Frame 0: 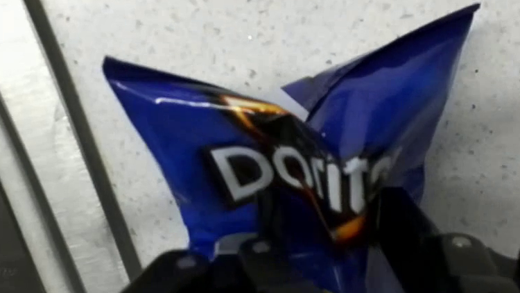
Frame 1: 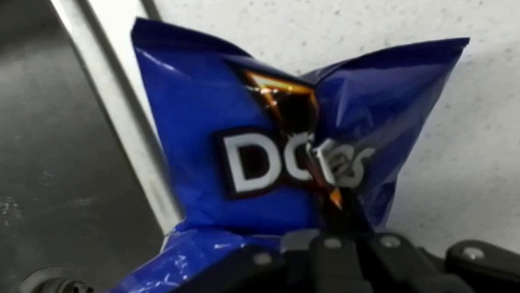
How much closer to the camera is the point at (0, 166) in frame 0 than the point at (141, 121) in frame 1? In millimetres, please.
61 millimeters
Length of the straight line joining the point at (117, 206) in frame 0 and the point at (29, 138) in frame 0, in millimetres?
47 millimeters
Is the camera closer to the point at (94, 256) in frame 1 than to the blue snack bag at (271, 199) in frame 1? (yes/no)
no
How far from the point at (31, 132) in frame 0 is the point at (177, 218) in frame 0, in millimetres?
73 millimeters
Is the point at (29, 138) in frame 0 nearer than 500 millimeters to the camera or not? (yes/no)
yes
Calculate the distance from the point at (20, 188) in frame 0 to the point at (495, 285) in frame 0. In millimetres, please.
197 millimeters
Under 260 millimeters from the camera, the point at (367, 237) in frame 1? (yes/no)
yes
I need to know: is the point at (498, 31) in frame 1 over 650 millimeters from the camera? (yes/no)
no
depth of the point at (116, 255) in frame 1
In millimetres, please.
451 millimeters
